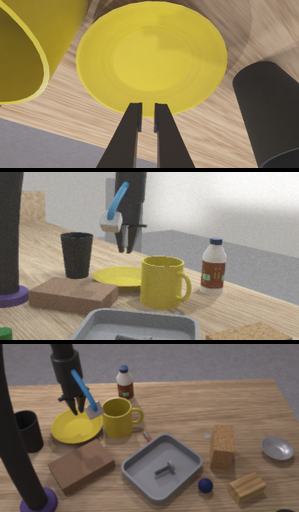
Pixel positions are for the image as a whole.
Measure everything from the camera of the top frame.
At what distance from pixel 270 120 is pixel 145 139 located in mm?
243

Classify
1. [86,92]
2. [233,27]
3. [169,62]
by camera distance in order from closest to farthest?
[233,27] < [169,62] < [86,92]

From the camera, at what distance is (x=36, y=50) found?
6.37 inches

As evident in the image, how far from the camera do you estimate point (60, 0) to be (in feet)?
0.362

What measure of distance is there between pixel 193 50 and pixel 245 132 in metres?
0.244

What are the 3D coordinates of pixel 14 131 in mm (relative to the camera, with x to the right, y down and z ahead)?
(-1509, 538, 1937)

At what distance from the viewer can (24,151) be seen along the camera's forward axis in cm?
231.1

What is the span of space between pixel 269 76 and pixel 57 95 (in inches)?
10.96

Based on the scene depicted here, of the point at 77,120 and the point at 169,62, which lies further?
the point at 77,120

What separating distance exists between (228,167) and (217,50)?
431mm

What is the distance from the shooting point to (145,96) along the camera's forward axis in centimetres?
24.7

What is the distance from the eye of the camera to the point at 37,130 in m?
1.917

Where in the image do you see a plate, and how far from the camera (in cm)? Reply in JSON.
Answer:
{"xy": [151, 57], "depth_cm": 20.3}

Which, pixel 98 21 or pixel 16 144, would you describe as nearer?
pixel 98 21

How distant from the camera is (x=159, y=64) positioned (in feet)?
0.690

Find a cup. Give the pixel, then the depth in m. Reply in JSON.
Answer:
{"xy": [269, 113], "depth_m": 0.166}

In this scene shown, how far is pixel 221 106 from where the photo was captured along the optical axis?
0.917ft

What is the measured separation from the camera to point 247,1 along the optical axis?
0.163 meters

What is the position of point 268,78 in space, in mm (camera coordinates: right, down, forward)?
(132, -6, 191)
